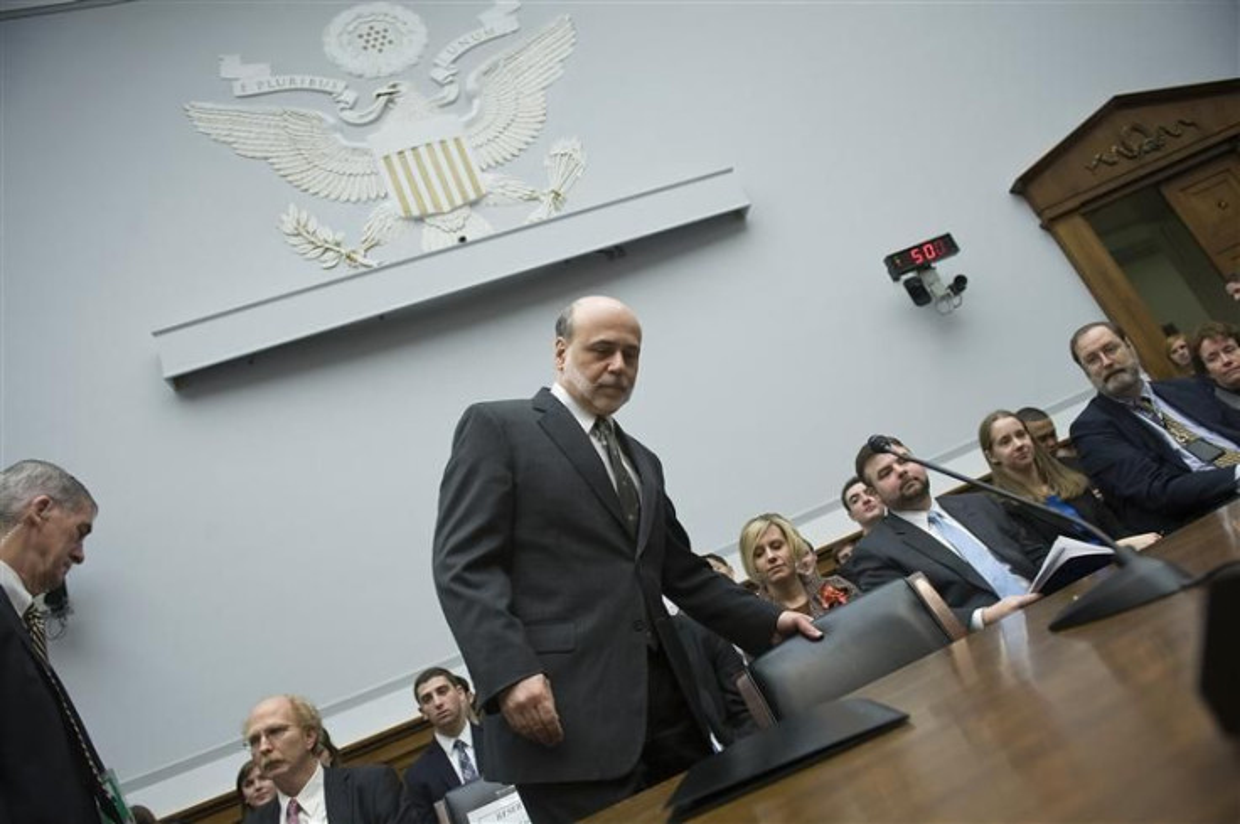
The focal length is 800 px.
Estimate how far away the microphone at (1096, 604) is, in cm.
89.5
